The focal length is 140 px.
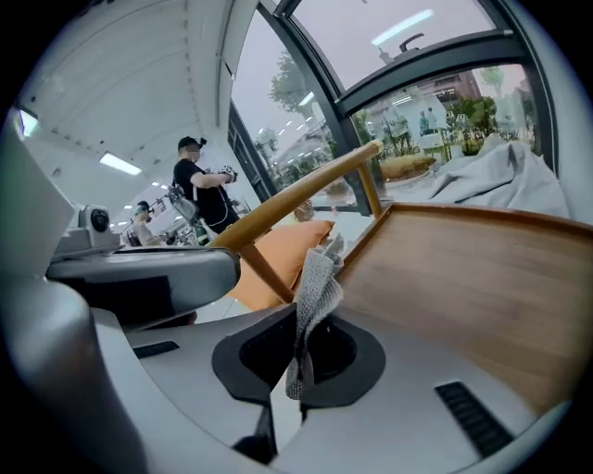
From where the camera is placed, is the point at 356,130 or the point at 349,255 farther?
the point at 356,130

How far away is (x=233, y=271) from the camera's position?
0.227 feet

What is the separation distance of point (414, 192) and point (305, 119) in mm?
885

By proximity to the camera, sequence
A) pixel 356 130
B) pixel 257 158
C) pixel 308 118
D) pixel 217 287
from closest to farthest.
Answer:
1. pixel 217 287
2. pixel 356 130
3. pixel 308 118
4. pixel 257 158

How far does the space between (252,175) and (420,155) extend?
2.608 metres

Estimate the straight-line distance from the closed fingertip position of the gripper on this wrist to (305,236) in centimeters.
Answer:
49.4

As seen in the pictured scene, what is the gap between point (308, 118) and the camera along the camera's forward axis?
2.726 ft

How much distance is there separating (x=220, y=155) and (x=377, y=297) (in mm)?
3537

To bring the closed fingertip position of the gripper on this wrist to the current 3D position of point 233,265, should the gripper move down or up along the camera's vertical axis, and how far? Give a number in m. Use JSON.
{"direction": "up", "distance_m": 0.037}

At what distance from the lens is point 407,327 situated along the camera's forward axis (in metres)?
0.097

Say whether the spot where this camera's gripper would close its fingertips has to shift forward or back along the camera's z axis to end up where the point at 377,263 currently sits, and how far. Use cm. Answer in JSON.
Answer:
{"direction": "forward", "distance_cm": 7.0}

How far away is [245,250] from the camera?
14.0 cm

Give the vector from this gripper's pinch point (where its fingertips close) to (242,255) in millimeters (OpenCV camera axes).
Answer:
(-58, -31, 35)

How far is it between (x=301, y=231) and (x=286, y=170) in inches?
47.11

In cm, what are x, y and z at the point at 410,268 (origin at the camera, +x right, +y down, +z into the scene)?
(13.0, 4.0, 14.2)

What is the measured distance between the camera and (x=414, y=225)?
0.622 ft

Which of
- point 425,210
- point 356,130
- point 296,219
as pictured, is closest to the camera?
point 425,210

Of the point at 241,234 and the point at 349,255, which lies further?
the point at 349,255

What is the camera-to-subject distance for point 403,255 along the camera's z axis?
0.530 ft

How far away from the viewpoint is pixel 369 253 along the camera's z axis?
19.9 centimetres

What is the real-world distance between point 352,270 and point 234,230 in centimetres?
15.9

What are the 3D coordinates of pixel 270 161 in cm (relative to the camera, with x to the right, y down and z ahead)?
(-43.9, -98.5, 172.0)

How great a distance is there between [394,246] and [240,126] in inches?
96.80

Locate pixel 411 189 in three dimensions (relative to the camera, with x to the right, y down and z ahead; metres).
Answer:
(0.602, -0.254, 0.640)

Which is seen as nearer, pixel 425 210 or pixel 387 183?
pixel 425 210

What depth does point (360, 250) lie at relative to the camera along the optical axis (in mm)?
211

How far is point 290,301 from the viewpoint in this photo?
17.9 centimetres
